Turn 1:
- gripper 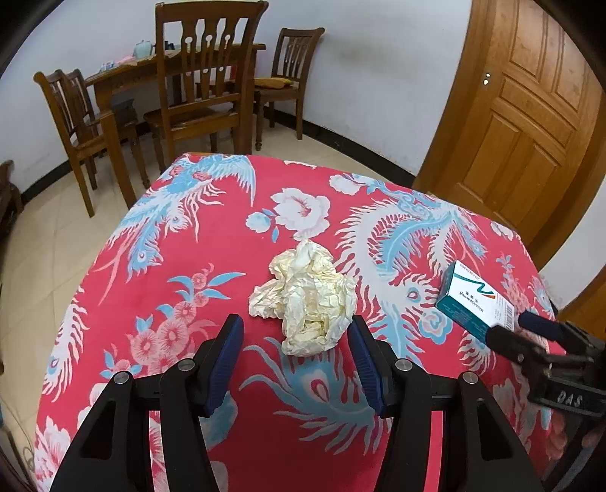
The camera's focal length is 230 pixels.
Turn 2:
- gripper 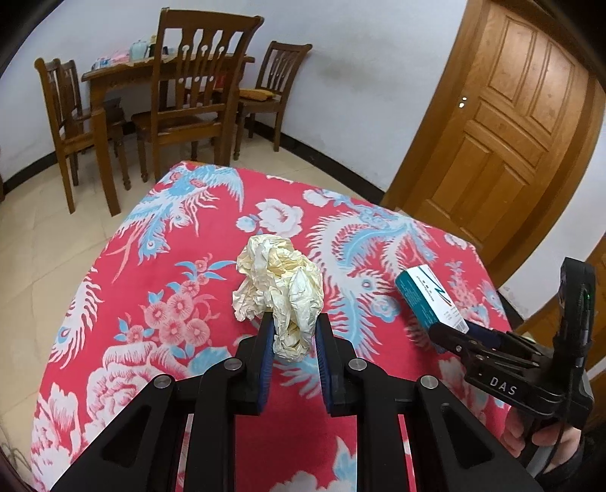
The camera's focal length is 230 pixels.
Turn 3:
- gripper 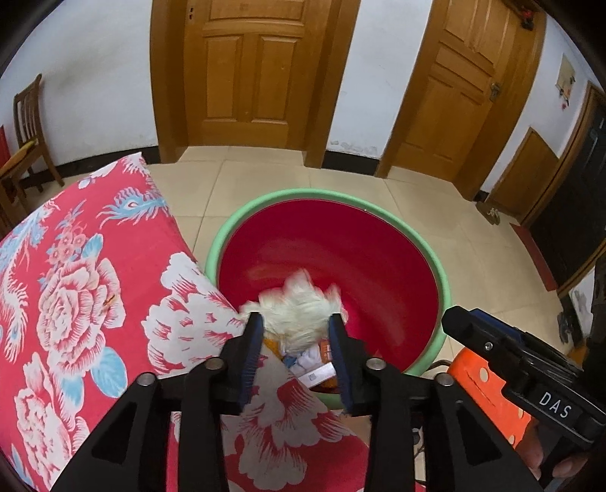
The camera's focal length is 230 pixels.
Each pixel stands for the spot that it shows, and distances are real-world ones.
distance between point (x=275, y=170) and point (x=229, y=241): 111.8cm
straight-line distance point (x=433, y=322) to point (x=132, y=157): 44.9cm
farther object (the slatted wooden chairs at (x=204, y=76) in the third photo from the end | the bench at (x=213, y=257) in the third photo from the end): The slatted wooden chairs
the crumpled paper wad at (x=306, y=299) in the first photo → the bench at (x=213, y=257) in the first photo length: 9.0cm
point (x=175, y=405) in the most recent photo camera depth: 6.2cm
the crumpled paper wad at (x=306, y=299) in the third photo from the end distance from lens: 12.2cm
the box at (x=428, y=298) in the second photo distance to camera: 19.2cm
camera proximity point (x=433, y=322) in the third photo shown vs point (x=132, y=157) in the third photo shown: Point (x=433, y=322) in the third photo shown
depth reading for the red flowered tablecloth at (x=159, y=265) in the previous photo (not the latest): 18.9cm
